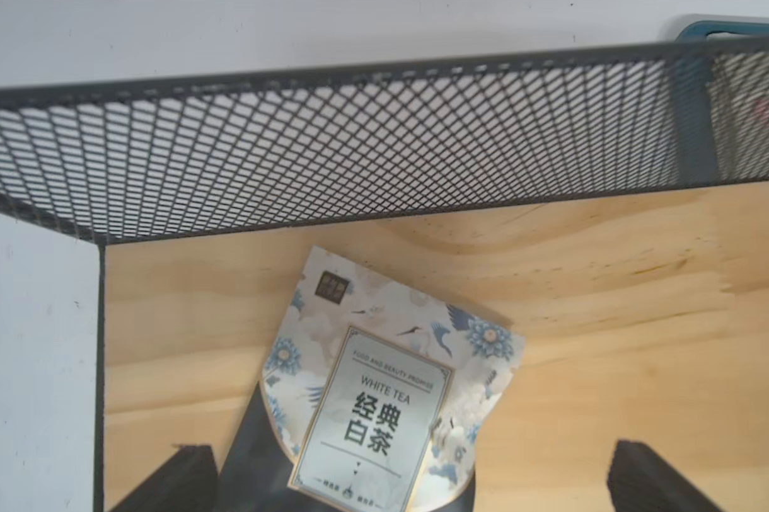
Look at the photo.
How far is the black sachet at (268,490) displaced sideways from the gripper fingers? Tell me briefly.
Should be 0.037 m left.

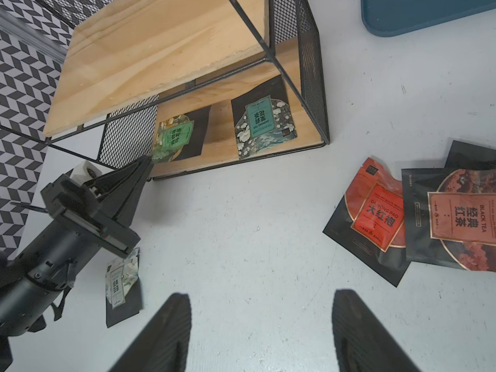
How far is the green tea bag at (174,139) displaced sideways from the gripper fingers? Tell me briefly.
Should be 0.101 m left.

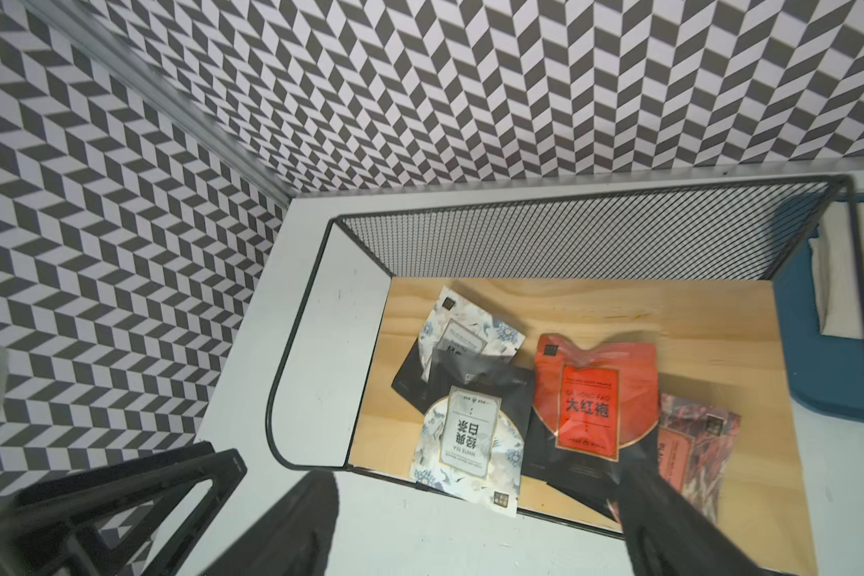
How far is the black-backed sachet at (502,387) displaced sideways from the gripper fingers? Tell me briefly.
Should be 0.036 m right.

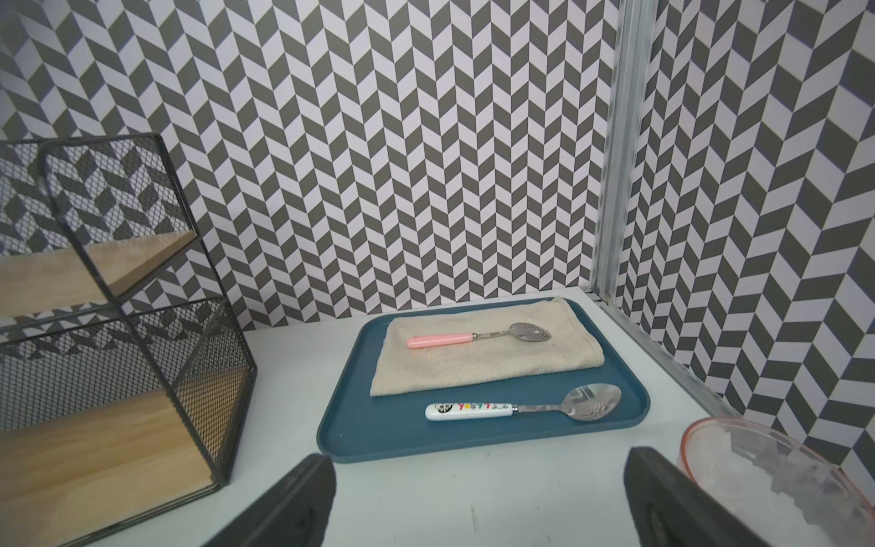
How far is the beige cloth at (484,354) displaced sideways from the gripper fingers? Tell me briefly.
Should be 0.034 m right.

